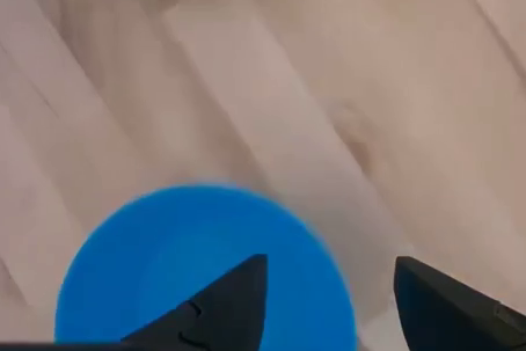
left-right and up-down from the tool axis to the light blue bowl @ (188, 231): 6.7cm left / 2.1cm down
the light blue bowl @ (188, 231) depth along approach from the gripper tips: 7.1cm
